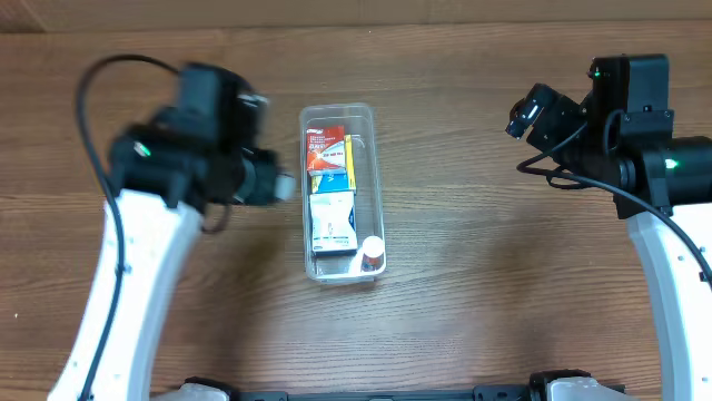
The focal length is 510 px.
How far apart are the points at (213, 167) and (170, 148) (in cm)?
4.0
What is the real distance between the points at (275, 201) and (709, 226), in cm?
42.1
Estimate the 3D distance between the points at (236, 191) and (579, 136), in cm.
37.5
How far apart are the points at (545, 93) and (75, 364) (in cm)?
54.6
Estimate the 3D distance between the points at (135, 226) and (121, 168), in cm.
5.0
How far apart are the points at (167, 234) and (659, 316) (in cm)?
41.6
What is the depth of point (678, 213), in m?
0.413
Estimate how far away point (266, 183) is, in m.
0.589
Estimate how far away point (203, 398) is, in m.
0.614
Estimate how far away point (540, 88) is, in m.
0.595
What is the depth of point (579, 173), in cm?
60.8
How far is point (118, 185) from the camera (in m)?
0.412
